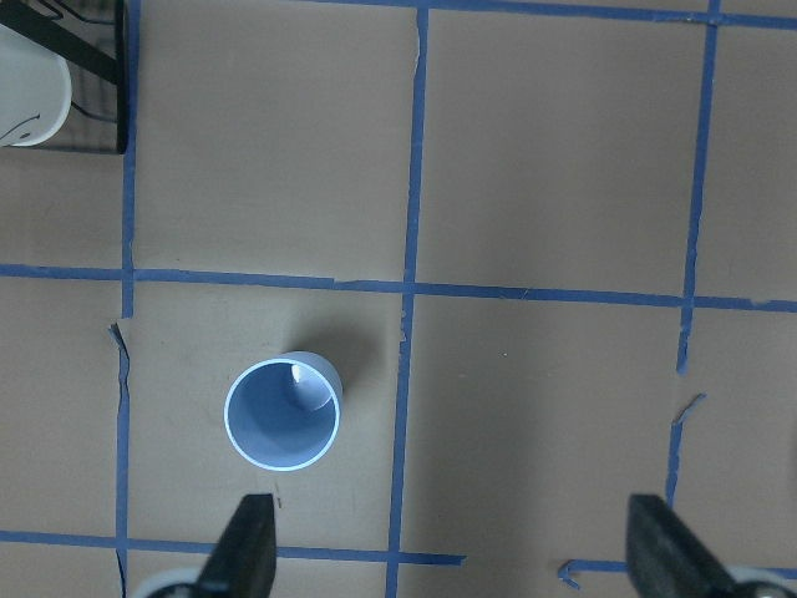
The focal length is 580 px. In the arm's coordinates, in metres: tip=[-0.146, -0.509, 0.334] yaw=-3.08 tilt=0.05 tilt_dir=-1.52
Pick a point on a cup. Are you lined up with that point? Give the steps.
Cup: at (283, 401)
Spot straight below the gripper: (416, 343)
Offset right in the picture ≈ -0.116 m
Offset up in the picture ≈ -0.050 m
Picture right, in the arm's axes = (cos(yaw), sin(yaw)) = (cos(-3.08), sin(-3.08)) = (-0.998, -0.062)
Picture up, in the arm's axes = (-sin(yaw), cos(yaw)) = (0.062, -0.998)
Move = offset right × picture right + offset up × picture up = -0.116 × (-0.998, -0.062) + (-0.050) × (0.062, -0.998) = (0.113, 0.057) m
Target = tip + move = (-0.146, -0.509) + (0.113, 0.057) = (-0.033, -0.452) m
Distance to move = √(0.113² + 0.057²) = 0.127 m
Lined up (within 0.02 m)? 0.127 ≥ 0.02, so no
